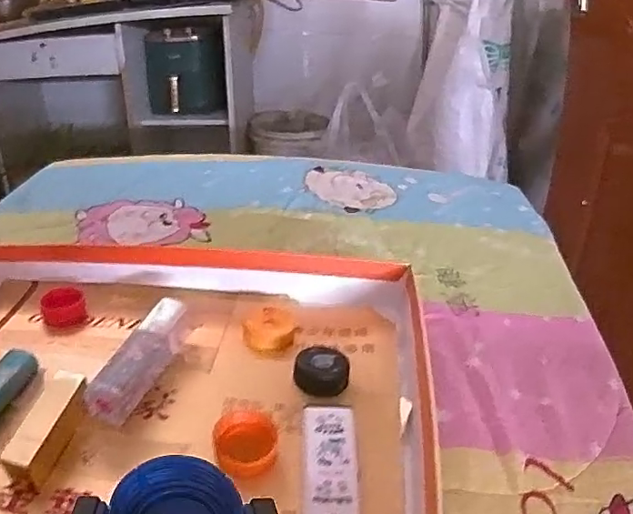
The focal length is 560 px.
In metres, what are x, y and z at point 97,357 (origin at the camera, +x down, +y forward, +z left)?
(0.055, 0.297, 0.123)

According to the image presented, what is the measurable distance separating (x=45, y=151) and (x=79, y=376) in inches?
72.93

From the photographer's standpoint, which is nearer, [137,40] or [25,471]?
[25,471]

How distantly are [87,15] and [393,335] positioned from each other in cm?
154.8

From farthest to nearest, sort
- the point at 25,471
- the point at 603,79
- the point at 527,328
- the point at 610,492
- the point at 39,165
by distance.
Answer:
the point at 39,165, the point at 603,79, the point at 527,328, the point at 610,492, the point at 25,471

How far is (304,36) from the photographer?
195.7 centimetres

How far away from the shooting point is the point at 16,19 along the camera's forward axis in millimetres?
1527

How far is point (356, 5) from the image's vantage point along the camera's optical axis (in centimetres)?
189.6

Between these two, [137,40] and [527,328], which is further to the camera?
[137,40]

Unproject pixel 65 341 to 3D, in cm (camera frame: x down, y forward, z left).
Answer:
(4.8, 30.9, 14.9)

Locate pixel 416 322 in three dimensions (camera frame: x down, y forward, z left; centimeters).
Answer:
(3.4, 30.9, -5.6)

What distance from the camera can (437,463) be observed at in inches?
8.45

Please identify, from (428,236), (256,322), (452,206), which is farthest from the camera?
(452,206)

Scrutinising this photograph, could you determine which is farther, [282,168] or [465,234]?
[282,168]

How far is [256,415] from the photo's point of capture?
251mm

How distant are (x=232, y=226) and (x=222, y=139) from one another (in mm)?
1373

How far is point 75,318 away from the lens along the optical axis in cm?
32.7

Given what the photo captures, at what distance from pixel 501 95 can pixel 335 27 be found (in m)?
0.817

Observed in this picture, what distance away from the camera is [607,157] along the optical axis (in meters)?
0.803

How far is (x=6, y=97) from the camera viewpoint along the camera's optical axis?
1.695 metres

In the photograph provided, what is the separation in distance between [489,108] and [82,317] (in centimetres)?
122.7

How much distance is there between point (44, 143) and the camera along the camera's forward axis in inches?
74.11

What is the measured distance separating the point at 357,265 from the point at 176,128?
1.533 metres
